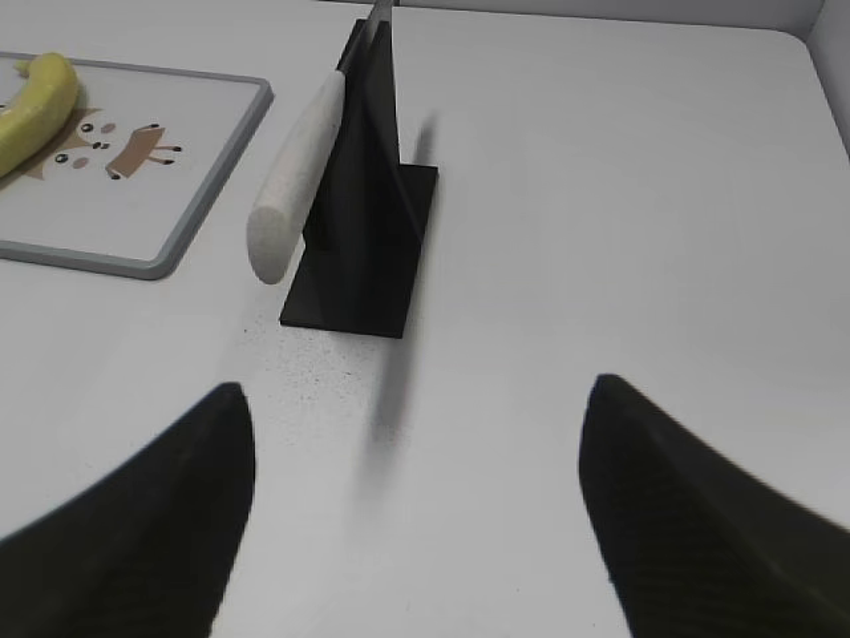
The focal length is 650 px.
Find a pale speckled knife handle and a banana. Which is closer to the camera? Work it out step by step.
Pale speckled knife handle: at (287, 193), depth ≈ 26.4 cm
Banana: at (36, 113), depth ≈ 49.3 cm
Depths: 26.4 < 49.3
Answer: pale speckled knife handle
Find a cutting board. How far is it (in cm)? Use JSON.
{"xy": [113, 198], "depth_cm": 47.3}
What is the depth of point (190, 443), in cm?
9.4
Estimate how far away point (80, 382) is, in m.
0.38
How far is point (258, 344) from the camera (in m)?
0.40
